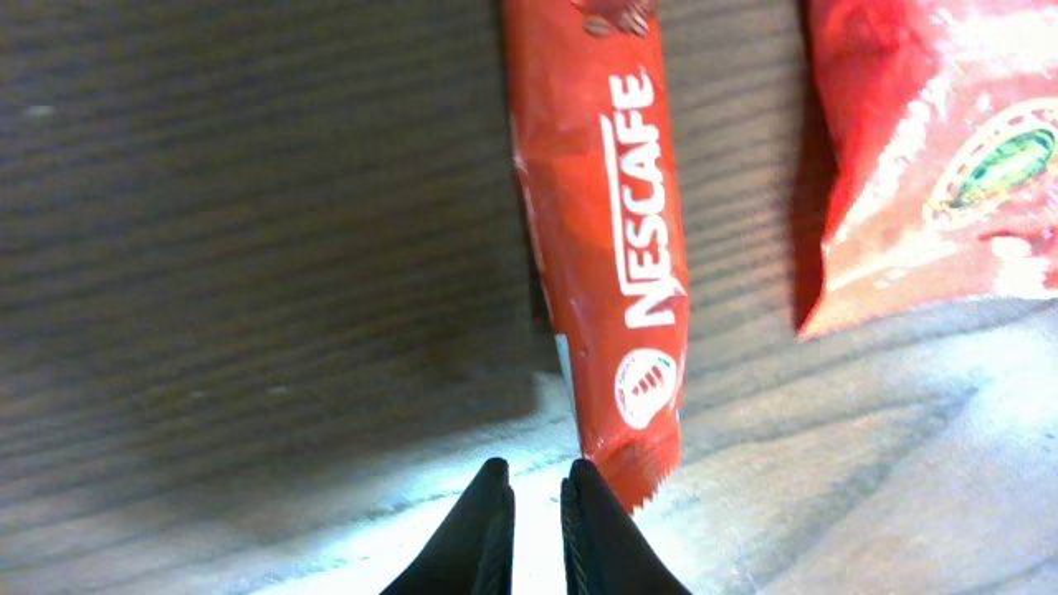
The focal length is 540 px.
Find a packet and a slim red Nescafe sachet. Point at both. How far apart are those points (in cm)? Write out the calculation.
Packet: pixel (934, 66), depth ≈ 9.4 cm
Slim red Nescafe sachet: pixel (589, 109), depth ≈ 9.3 cm
Gap across the image ≈ 6.2 cm
Depth gap = 9.4 − 9.3 = 0.1 cm
Straight-line distance = √(gap across the image² + depth gap²) = √(6.2² + 0.1²) = 6.2 cm
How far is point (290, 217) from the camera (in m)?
0.096
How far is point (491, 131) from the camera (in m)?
0.103
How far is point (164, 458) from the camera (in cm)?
9.7
